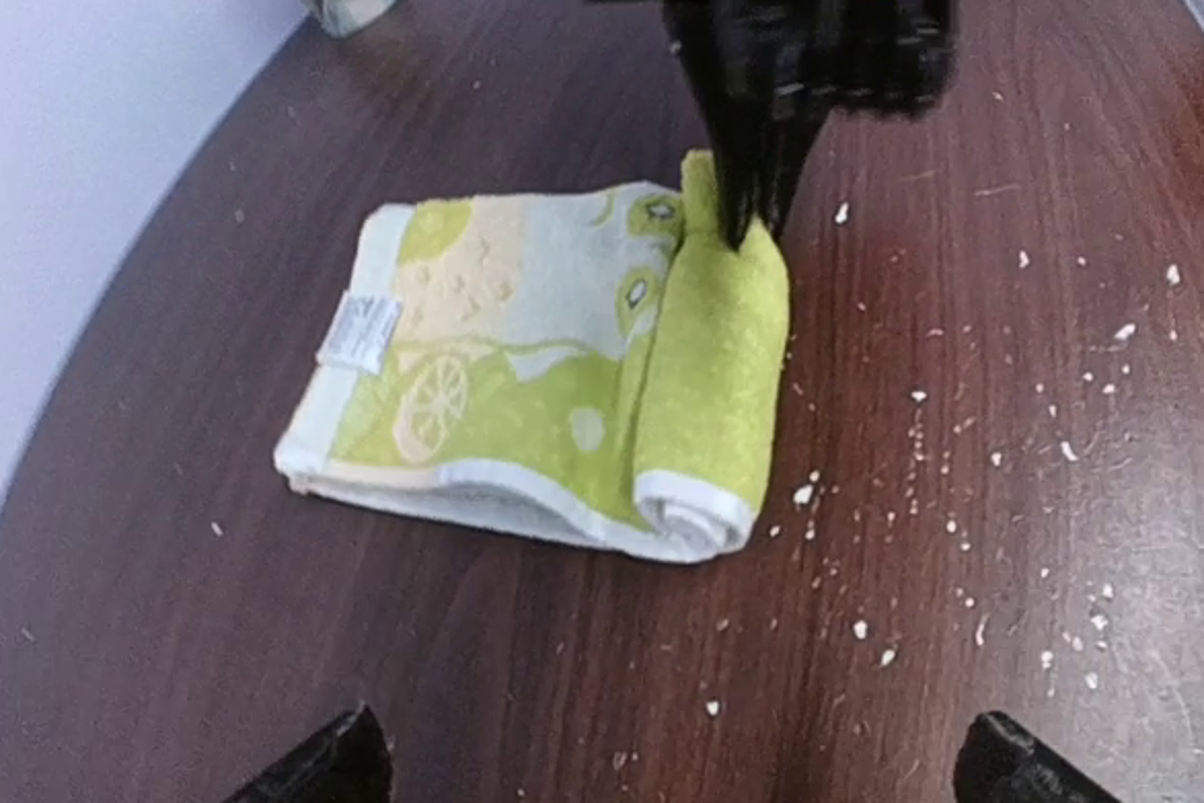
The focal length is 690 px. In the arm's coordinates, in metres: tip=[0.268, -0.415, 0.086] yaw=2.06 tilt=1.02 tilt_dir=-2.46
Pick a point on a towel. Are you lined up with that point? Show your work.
Towel: pixel (568, 374)
Spot straight below the gripper: (757, 776)
Gap right in the image ≈ -0.048 m
Gap up in the image ≈ 0.112 m
Image right, in the arm's axes = (cos(yaw), sin(yaw)) = (cos(2.06), sin(2.06)) = (-0.470, 0.883)
Image up, in the arm's axes = (-sin(yaw), cos(yaw)) = (-0.883, -0.470)
Move = gap right * image right + gap up * image up = -0.048 * (-0.470, 0.883) + 0.112 * (-0.883, -0.470) = (-0.076, -0.095) m
Target = tip + move = (0.268, -0.415) + (-0.076, -0.095) = (0.192, -0.510) m
Distance to move = sqrt((-0.076)^2 + (-0.095)^2) = 0.122 m
Lined up (within 0.02 m)? 0.122 >= 0.02, so no
